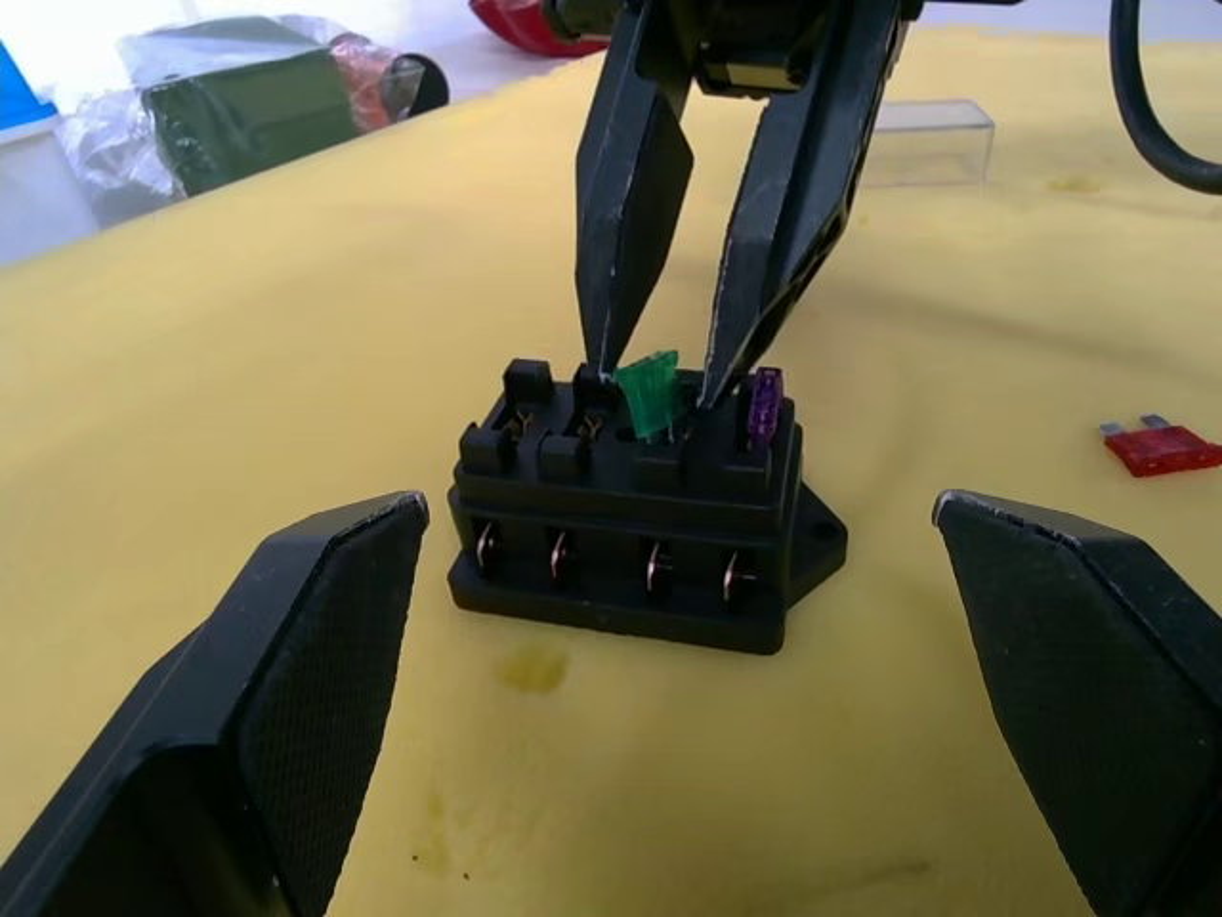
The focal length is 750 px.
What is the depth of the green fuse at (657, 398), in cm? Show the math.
Actual span ≈ 1.3 cm
Opposite edges: (644, 359), (669, 429)
Apparent span = √((669 - 644)² + (429 - 359)²) = 74 px
Depth = focal length · actual span / apparent span = 750 · 1.3 / 74 = 13.2 cm
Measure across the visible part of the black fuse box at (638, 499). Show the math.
Actual span ≈ 7.7 cm
Opposite edges: (454, 472), (845, 530)
Apparent span = √((845 - 454)² + (530 - 472)²) = 395 px
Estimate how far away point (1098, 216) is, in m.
0.258
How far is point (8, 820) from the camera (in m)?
0.118
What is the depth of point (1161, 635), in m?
0.063
